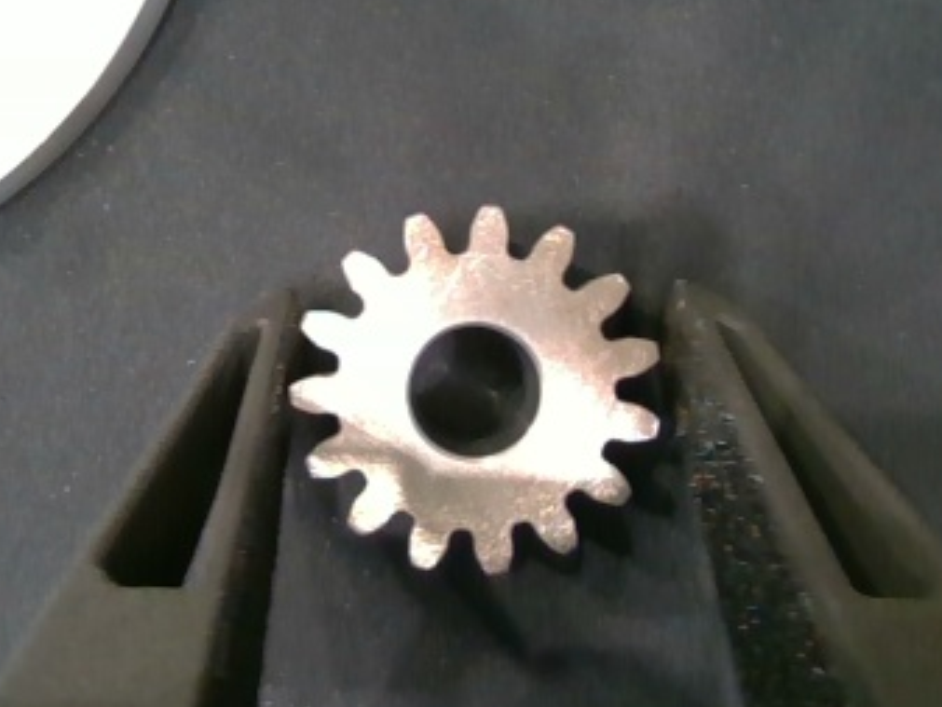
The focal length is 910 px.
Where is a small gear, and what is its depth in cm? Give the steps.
Position in the image: (487, 484)
Opposite edges: (343, 423), (655, 345)
Size in the image = √((655 − 343)² + (423 − 345)²) = 322 px
True size ≈ 3.8 cm
Distance = focal length × true size ÷ size in the image = 910 × 3.8 ÷ 322 = 10.7 cm
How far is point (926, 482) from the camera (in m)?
0.129
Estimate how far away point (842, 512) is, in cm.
8.7
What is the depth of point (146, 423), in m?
0.131
